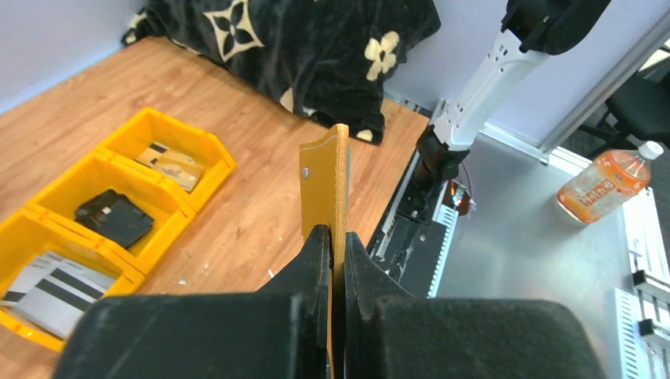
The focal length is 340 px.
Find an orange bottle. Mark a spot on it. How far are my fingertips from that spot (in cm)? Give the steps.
Where the fingertips would meet: pixel (339, 235), depth ≈ 14.9 cm
Orange bottle: pixel (615, 178), depth ≈ 64.8 cm
Ahead = object depth - fingertip depth = 64.8 - 14.9 = 49.9 cm
Right of the fingertips ≈ 52.8 cm
Down from the fingertips ≈ -4.7 cm
Distance = sqrt(ahead^2 + right^2 + down^2) = sqrt(49.9^2 + 52.8^2 + (-4.7)^2) = 72.8 cm
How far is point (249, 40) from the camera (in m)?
0.698
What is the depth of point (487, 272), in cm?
63.1
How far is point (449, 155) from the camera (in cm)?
59.2
